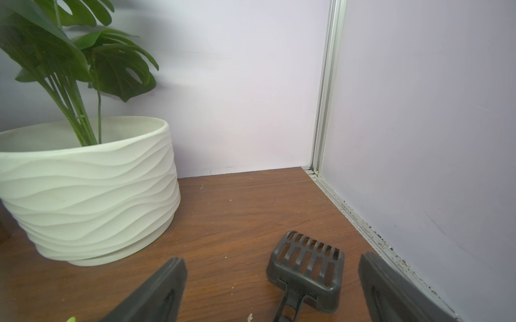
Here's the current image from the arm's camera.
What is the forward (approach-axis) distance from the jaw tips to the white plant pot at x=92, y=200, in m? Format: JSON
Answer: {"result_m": 0.117}
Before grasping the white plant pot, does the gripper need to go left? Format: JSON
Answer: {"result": true}
